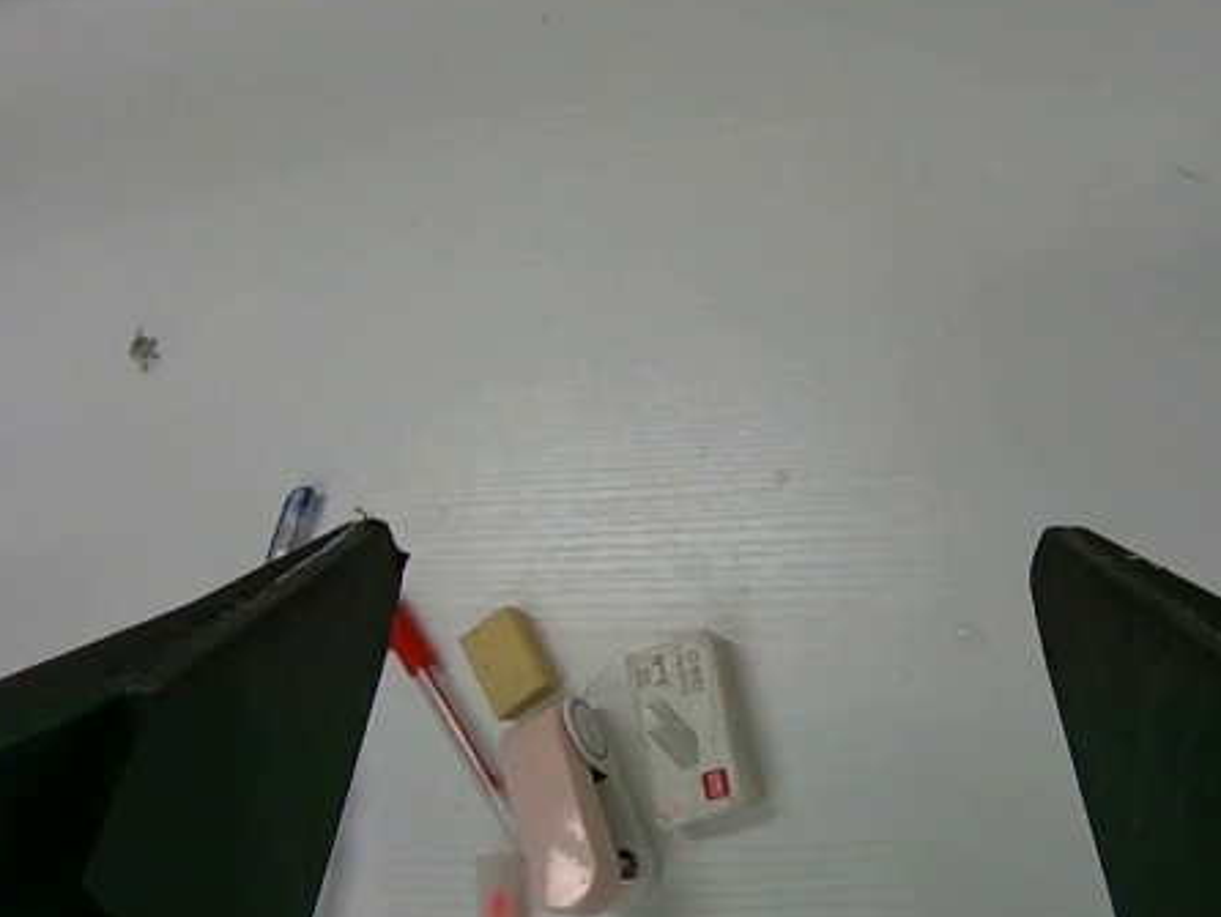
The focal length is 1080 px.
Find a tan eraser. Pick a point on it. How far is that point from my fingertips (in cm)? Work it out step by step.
Where the fingertips would meet: pixel (708, 549), depth: about 14.9 cm
Tan eraser: pixel (510, 658), depth: about 36.5 cm
Forward = object depth - fingertip depth = 36.5 - 14.9 = 21.6 cm
Right of the fingertips: about -6.7 cm
Down from the fingertips: about 6.7 cm
Distance = sqrt(forward^2 + right^2 + down^2) = sqrt(21.6^2 + (-6.7)^2 + 6.7^2) = 23.6 cm
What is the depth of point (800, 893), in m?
0.324
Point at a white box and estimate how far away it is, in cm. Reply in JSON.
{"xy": [691, 726], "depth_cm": 33.6}
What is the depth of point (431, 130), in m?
0.469
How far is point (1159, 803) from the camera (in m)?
0.106
